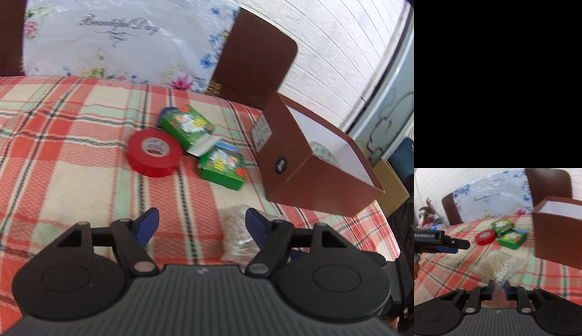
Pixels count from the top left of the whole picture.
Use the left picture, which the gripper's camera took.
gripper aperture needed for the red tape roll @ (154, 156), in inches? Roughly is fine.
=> 3 in
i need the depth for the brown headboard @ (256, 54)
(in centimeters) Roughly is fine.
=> 40 cm
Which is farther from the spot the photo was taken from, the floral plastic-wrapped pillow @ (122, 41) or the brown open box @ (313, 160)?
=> the floral plastic-wrapped pillow
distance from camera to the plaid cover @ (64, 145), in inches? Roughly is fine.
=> 8 in
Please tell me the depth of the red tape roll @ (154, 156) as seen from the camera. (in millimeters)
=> 221 mm
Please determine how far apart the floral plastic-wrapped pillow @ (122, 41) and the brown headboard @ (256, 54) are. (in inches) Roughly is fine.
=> 12 in
